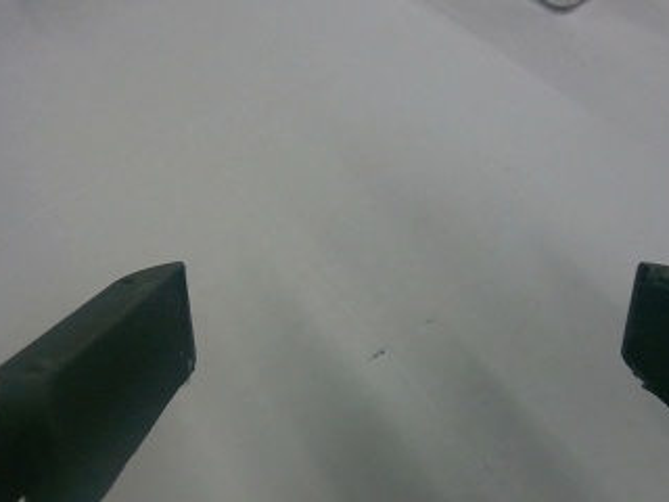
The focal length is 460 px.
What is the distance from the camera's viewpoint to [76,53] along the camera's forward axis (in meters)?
0.22

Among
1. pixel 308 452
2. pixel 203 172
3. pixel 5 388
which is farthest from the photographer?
pixel 203 172

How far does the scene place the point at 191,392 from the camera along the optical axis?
138 mm

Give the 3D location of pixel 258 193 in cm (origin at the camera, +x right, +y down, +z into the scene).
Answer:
(-2.8, -2.1, 16.8)

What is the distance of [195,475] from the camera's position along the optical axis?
12.7cm

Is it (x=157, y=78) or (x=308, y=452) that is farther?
(x=157, y=78)

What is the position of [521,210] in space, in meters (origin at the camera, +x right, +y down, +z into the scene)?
(0.064, -0.014, 0.151)

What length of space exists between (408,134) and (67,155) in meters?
0.14

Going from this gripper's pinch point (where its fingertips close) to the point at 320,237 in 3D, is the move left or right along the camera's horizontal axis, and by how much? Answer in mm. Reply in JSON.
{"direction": "left", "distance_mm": 21}

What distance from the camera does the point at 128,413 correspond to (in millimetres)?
74

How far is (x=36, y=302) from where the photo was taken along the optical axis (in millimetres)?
159

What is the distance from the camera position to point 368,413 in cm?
12.8

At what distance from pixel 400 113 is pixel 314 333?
3.67 inches

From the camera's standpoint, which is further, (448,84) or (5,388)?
(448,84)

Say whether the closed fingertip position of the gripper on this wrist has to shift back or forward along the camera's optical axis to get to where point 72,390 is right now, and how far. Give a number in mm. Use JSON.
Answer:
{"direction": "back", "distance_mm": 49}

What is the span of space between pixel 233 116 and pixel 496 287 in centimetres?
12.3

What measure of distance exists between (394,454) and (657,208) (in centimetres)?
11.8

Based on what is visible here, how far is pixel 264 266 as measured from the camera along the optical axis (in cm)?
15.4

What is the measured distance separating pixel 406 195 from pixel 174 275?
0.09 m

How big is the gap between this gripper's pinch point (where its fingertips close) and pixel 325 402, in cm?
4.6

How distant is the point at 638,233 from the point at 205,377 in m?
0.14

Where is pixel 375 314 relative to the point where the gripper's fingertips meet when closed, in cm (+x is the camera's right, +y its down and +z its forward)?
(-0.4, 1.3, 3.0)

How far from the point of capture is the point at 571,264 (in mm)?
140

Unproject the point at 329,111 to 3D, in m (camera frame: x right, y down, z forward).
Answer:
(-0.002, -0.056, 0.182)

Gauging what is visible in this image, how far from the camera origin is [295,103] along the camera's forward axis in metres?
0.19

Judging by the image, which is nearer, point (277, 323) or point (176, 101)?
point (277, 323)

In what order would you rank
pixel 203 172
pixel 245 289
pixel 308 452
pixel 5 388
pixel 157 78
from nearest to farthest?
pixel 5 388, pixel 308 452, pixel 245 289, pixel 203 172, pixel 157 78
